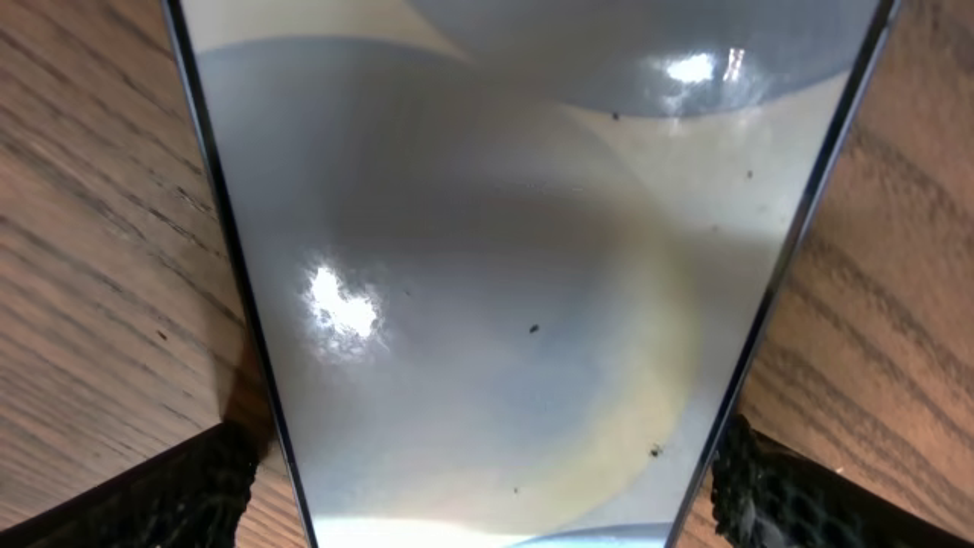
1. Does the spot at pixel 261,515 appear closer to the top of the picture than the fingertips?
no
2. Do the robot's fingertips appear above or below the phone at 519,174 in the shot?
below
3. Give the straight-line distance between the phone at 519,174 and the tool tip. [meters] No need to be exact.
0.06
